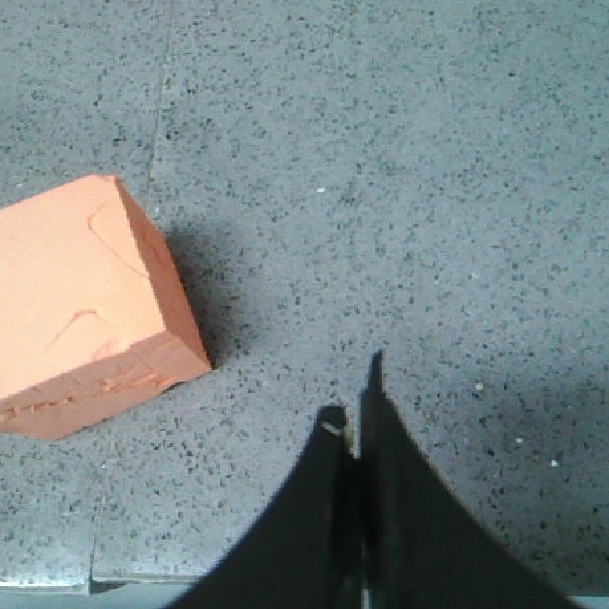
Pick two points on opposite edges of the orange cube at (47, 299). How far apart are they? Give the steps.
Physical size ~ 8.0 cm
Opposite edges: (10, 205), (95, 421)
Size in pixels = sqrt((95 - 10)**2 + (421 - 205)**2) = 232 px
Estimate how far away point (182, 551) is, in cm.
22.6
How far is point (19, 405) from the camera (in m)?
0.196
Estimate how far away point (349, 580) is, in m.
0.086
